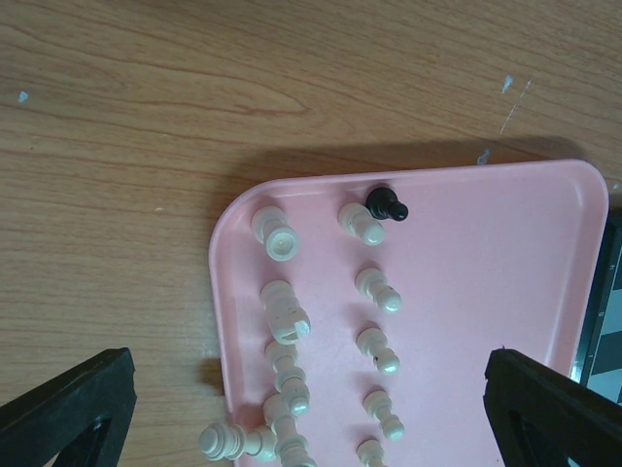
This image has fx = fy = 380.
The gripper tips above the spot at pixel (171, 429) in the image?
yes
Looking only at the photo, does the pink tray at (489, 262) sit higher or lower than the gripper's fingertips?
higher
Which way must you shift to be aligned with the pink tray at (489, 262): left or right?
right
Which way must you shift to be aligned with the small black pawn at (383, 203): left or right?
right
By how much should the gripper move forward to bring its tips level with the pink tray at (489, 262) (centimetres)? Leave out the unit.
11.9
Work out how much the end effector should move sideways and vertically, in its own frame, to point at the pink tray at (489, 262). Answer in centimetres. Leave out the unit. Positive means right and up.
10.3, -3.4
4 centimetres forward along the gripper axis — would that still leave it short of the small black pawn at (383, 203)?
yes
